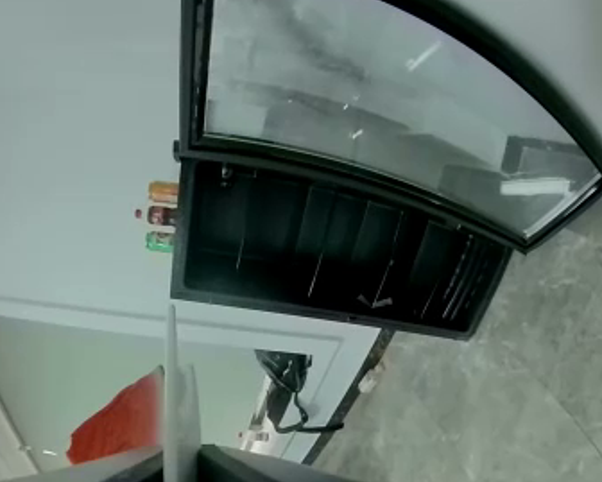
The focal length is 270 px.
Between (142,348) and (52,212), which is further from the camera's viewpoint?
(142,348)

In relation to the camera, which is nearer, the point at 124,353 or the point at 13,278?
the point at 13,278

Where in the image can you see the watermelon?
(120,418)

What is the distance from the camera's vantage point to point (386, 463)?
120.5 cm

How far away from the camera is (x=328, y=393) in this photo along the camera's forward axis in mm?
1444

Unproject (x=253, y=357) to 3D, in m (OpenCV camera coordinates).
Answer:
(-0.234, 0.630, 1.380)

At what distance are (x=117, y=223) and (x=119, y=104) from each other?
44.4 cm

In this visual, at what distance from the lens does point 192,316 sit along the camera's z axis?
1.108 meters

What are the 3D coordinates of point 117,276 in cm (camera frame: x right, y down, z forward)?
(-76.0, 12.0, 95.9)

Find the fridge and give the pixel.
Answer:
[343, 262]

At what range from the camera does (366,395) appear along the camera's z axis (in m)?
1.484

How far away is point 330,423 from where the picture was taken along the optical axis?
1.533m

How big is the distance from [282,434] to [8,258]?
1.896 m

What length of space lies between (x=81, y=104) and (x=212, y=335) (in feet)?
3.676

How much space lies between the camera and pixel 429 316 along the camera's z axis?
1.024 m

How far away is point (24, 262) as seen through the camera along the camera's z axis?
804mm

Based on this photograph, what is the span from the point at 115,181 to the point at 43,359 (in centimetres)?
131.3

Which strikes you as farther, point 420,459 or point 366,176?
point 420,459

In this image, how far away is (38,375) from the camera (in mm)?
1062
